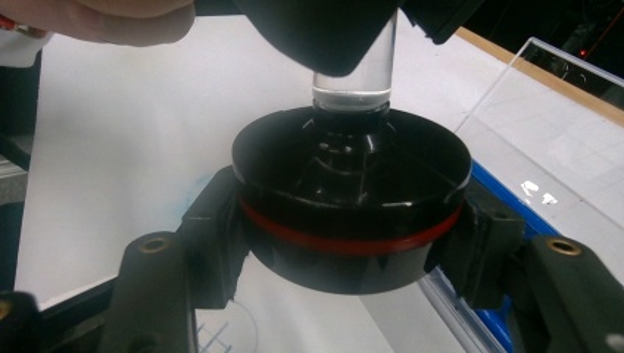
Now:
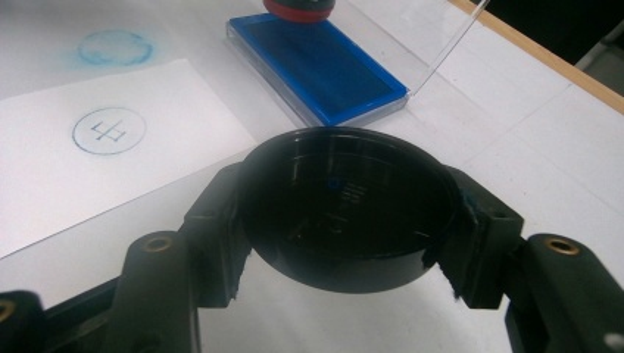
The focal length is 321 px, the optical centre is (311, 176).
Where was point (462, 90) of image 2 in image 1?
out of view
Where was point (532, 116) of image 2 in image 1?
out of view
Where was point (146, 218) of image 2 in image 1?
out of view
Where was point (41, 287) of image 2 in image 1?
out of view
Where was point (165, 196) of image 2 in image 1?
out of view
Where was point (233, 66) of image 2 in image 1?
hidden
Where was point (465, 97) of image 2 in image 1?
out of view
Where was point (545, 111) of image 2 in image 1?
out of view
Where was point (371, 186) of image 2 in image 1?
moved
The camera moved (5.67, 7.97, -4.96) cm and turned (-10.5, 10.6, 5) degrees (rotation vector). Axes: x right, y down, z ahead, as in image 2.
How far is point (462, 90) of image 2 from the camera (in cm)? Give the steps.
Match in image 1: out of view, so can't triangulate
Estimated depth ≈ 29.6 cm
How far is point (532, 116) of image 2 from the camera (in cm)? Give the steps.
Match in image 1: out of view, so can't triangulate
Estimated depth ≈ 29.3 cm
